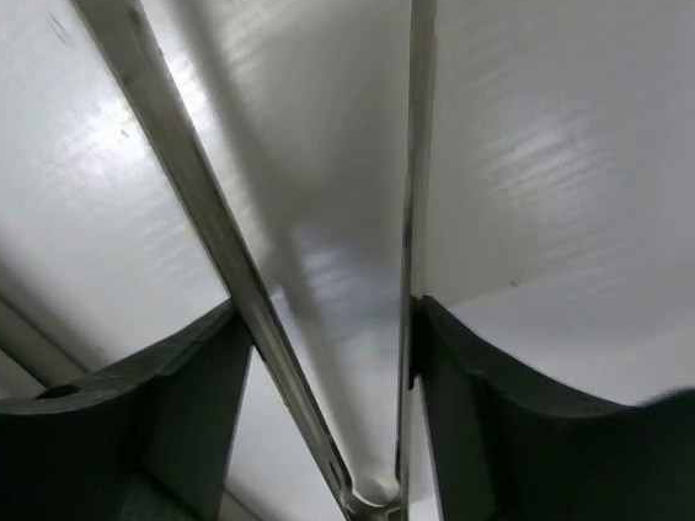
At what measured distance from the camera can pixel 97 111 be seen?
124 millimetres

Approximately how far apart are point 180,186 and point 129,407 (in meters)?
0.073

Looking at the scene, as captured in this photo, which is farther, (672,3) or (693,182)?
(693,182)

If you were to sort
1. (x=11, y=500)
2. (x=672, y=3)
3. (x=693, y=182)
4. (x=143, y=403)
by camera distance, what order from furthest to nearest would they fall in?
(x=693, y=182)
(x=672, y=3)
(x=143, y=403)
(x=11, y=500)

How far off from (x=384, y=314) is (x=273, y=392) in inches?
2.03

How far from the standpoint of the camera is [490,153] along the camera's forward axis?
4.86 inches

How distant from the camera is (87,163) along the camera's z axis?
0.132m

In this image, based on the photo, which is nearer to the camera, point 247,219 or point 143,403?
point 143,403

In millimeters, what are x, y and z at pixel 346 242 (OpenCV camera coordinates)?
(0, -5, 139)

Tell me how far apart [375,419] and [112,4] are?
0.148 metres

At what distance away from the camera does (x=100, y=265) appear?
0.150 meters

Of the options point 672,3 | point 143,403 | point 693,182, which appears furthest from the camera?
point 693,182

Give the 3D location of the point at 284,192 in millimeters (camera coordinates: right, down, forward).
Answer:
(-17, -19, 133)

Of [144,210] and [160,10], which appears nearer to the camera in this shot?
[160,10]

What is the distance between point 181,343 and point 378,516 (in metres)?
0.140

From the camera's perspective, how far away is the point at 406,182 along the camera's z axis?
129mm

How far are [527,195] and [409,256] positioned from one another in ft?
0.120

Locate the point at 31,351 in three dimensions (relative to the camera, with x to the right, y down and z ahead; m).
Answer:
(-0.104, 0.030, 0.160)

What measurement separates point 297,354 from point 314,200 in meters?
0.056

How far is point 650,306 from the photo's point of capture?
0.143 meters

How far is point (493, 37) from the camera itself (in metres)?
0.109

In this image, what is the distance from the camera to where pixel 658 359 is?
0.153m

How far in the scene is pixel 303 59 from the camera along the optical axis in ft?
0.377
